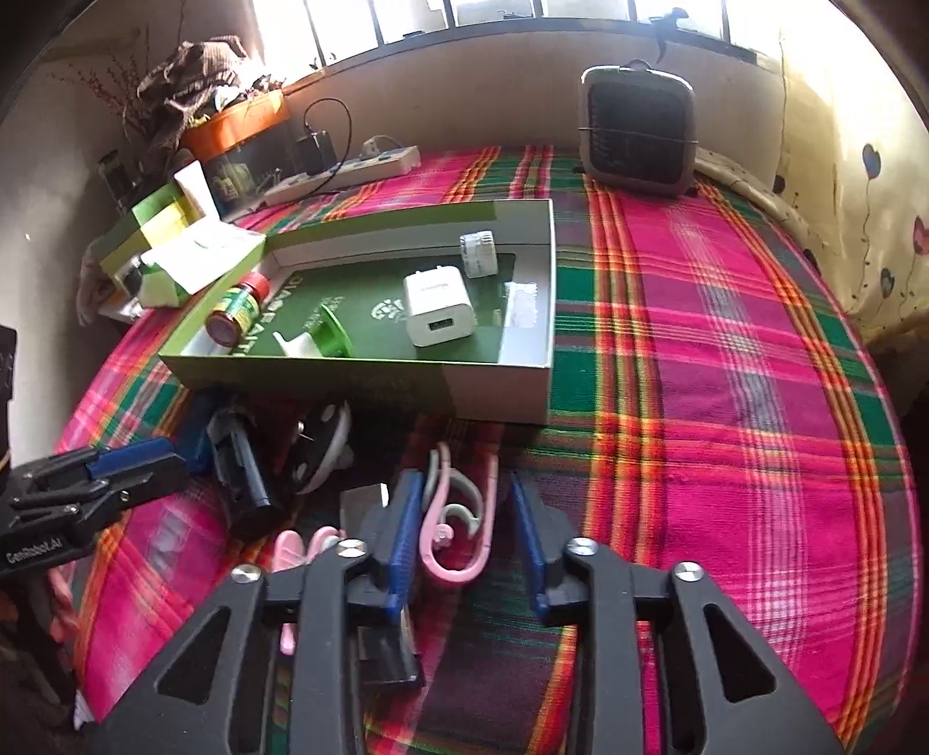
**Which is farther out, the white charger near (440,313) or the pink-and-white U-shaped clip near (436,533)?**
The white charger sits farther back.

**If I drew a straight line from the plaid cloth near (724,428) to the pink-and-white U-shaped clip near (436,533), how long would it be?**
About 5.0in.

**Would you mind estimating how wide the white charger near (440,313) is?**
About 1.2in across.

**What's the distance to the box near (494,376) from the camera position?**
Its depth is about 4.9in.

